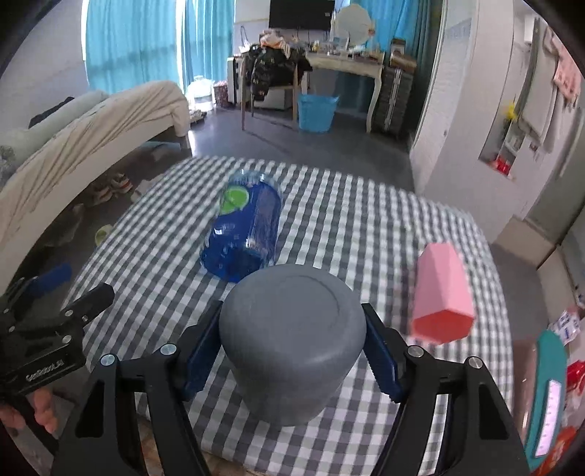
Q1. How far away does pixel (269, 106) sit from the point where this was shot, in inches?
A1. 82.7

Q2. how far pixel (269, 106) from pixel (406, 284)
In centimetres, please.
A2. 246.2

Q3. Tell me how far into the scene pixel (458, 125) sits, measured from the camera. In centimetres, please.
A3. 69.0

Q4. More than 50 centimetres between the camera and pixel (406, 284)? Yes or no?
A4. no

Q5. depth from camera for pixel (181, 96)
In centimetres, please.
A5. 114.3

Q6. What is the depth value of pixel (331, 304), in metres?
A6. 0.089

